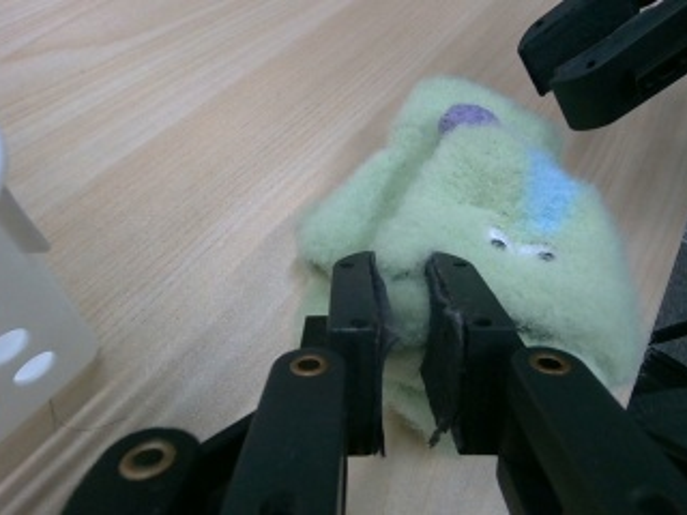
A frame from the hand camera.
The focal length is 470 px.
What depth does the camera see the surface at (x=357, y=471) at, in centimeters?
approximately 13 cm
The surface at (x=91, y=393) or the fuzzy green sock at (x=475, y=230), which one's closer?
the fuzzy green sock at (x=475, y=230)
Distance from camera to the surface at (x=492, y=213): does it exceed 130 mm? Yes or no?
no
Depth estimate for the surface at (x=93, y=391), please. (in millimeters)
approximately 130 mm
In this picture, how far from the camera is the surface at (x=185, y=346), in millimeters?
approximately 140 mm
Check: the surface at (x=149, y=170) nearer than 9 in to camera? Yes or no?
yes
